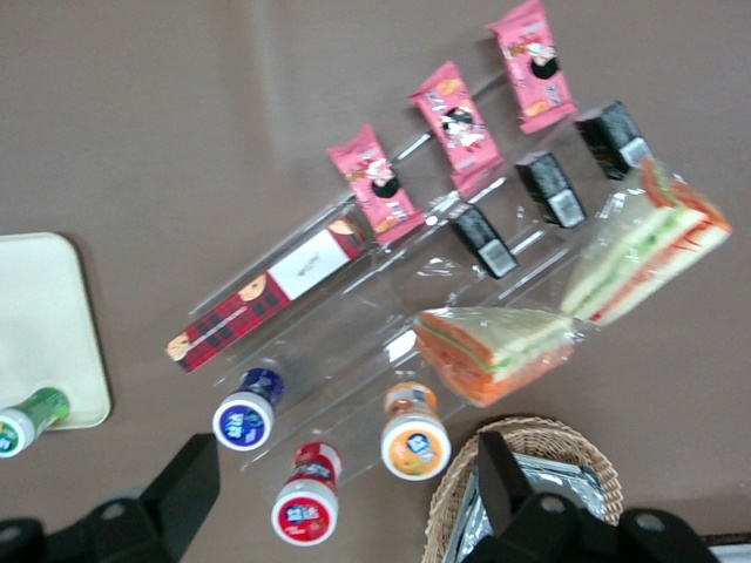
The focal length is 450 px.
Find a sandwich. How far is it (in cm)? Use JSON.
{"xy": [640, 245], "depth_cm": 33.4}
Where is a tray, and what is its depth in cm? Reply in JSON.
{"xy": [47, 330], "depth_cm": 59.4}
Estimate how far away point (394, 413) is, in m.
0.40
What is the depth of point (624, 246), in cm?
34.3
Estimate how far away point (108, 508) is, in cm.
9.6
